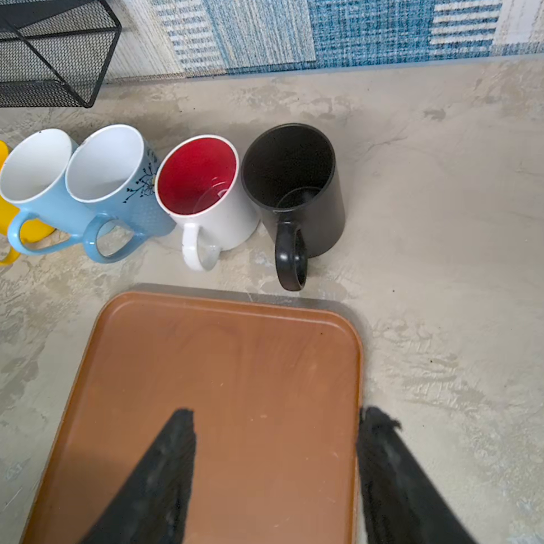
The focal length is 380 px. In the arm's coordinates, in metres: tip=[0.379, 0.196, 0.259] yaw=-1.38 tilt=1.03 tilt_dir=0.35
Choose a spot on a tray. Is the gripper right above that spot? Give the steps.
Tray: at (262, 367)
Where the gripper would land: (349, 451)
Gap right in the picture ≈ -0.070 m
Gap up in the picture ≈ 0.061 m
Picture right, in the arm's axes = (cos(yaw), sin(yaw)) = (cos(-1.38), sin(-1.38)) = (0.190, -0.982)
Picture up, in the arm's axes = (-sin(yaw), cos(yaw)) = (0.982, 0.190)
Move = gap right × picture right + gap up × picture up = -0.070 × (0.190, -0.982) + 0.061 × (0.982, 0.190) = (0.047, 0.080) m
Goal = tip + move = (0.379, 0.196) + (0.047, 0.080) = (0.426, 0.276) m
Length of the move = √(0.047² + 0.080²) = 0.093 m
Lined up (within 0.02 m)? 0.093 ≥ 0.02, so no
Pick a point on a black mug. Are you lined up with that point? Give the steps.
Black mug: at (288, 164)
Where the gripper would land: (349, 451)
Gap right in the picture ≈ -0.030 m
Gap up in the picture ≈ 0.224 m
Picture right, in the arm's axes = (cos(yaw), sin(yaw)) = (cos(-1.38), sin(-1.38)) = (0.190, -0.982)
Picture up, in the arm's axes = (-sin(yaw), cos(yaw)) = (0.982, 0.190)
Move = gap right × picture right + gap up × picture up = -0.030 × (0.190, -0.982) + 0.224 × (0.982, 0.190) = (0.214, 0.072) m
Goal = tip + move = (0.379, 0.196) + (0.214, 0.072) = (0.593, 0.268) m
Length of the move = √(0.214² + 0.072²) = 0.226 m
Lined up (within 0.02 m)? 0.226 ≥ 0.02, so no
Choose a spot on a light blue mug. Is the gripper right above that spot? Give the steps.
Light blue mug: at (34, 169)
Where the gripper would land: (349, 451)
Gap right in the picture ≈ -0.303 m
Gap up in the picture ≈ 0.247 m
Picture right, in the arm's axes = (cos(yaw), sin(yaw)) = (cos(-1.38), sin(-1.38)) = (0.190, -0.982)
Picture up, in the arm's axes = (-sin(yaw), cos(yaw)) = (0.982, 0.190)
Move = gap right × picture right + gap up × picture up = -0.303 × (0.190, -0.982) + 0.247 × (0.982, 0.190) = (0.185, 0.344) m
Goal = tip + move = (0.379, 0.196) + (0.185, 0.344) = (0.564, 0.540) m
Length of the move = √(0.185² + 0.344²) = 0.391 m
Lined up (within 0.02 m)? 0.391 ≥ 0.02, so no
